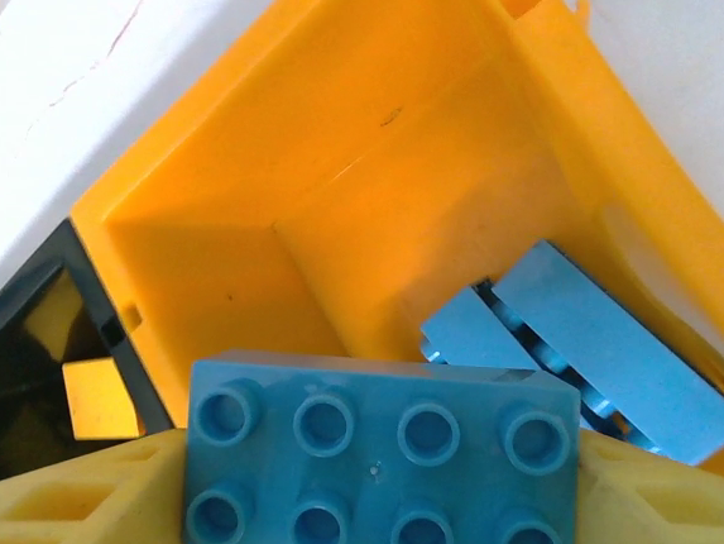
**Question:** Tell me if the blue brick at (x=383, y=438) is beyond 0.2 m from the camera.
**Answer:** no

**Question:** Tell me if point (x=130, y=396) is beyond 0.19 m from the camera.
**Answer:** no

**Question:** Tell me if the yellow bin at (x=345, y=139) is beyond 0.08 m from the camera.
**Answer:** yes

**Question:** Tell me if point (x=665, y=471) is beyond 0.04 m from the camera.
**Answer:** yes

**Question:** Tell me if point (x=320, y=0) is beyond 0.2 m from the camera.
**Answer:** no

**Question:** Tell me if point (x=348, y=348) is beyond 0.1 m from the camera.
**Answer:** yes

**Question:** Taking 0.08 m as the threshold, is point (x=392, y=251) beyond it from the camera?
**Answer:** yes

**Question:** the depth at point (x=22, y=119) in m? Round it. Number only.
**Answer:** 0.26

